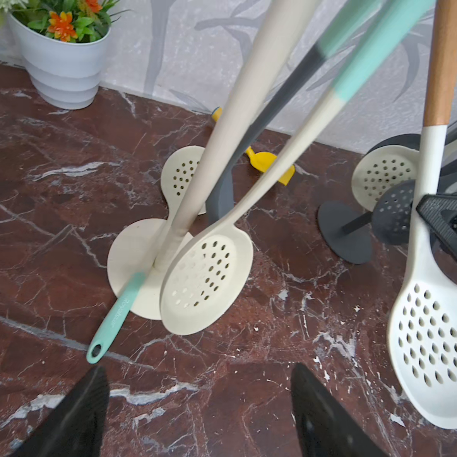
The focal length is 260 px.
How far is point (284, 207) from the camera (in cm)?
51.7
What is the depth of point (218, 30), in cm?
46.3
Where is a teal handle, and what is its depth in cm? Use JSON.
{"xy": [346, 83], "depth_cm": 9.9}
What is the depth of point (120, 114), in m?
0.468
